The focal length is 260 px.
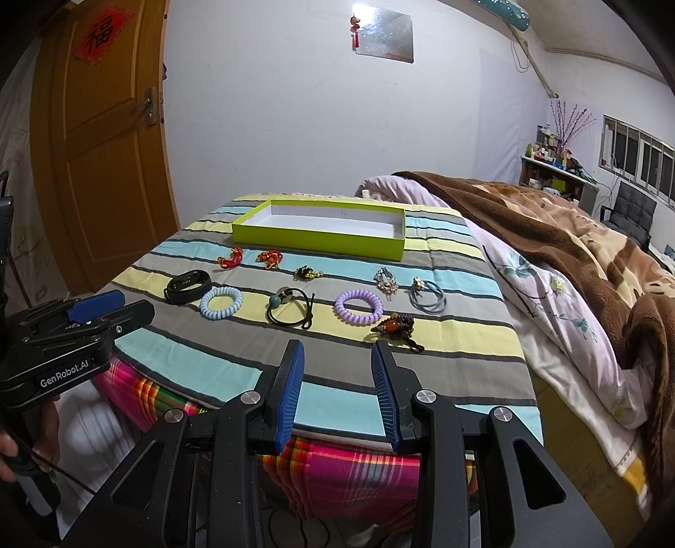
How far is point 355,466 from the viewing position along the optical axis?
0.140 meters

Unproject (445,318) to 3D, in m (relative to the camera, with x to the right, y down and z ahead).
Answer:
(0.119, 0.038, 0.261)

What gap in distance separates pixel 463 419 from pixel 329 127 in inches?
60.60

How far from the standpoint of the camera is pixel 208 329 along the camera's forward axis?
0.805 feet

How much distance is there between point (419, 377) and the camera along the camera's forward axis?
0.201 m

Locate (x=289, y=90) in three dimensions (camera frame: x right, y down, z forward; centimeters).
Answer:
(-25.0, -104.3, 110.8)

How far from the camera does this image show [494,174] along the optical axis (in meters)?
1.760

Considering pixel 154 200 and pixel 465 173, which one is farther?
pixel 465 173

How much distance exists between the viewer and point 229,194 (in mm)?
1351

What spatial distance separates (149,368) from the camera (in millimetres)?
192

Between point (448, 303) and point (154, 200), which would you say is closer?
point (448, 303)

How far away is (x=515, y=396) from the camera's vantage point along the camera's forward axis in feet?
0.563

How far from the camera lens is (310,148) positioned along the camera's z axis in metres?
1.336

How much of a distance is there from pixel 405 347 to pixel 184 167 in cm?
149.6

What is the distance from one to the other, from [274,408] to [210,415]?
23 millimetres

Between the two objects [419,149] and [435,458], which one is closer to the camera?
[435,458]

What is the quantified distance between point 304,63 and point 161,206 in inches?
41.76
